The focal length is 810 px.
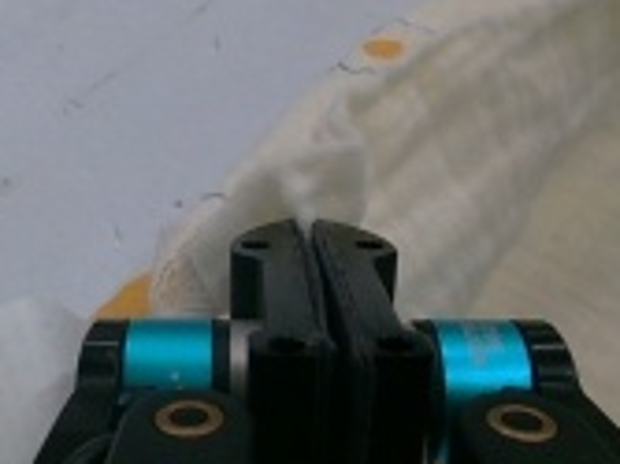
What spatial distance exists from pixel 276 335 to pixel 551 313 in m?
0.123

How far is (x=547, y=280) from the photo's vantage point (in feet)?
0.642

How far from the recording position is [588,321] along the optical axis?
189 millimetres

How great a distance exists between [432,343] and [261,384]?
0.060 feet

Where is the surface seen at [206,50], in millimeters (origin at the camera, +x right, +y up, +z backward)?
(-31, 54, -238)

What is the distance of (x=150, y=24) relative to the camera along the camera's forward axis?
0.800 ft

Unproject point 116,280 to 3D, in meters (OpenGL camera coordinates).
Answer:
(-0.045, -0.011, -0.185)

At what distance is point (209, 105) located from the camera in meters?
0.223

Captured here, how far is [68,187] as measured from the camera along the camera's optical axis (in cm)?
20.1

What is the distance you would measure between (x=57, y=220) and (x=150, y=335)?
12.1 cm

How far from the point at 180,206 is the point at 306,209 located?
0.081m

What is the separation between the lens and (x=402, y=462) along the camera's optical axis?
0.079 m

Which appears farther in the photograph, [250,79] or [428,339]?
[250,79]

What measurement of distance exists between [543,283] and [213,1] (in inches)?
5.23

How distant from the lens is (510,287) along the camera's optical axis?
0.633 ft

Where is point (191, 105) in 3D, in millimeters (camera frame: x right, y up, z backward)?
(-33, 35, -223)

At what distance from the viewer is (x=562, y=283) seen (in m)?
0.195

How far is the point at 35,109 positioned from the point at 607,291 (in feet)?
0.505

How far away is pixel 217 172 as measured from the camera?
0.683 ft
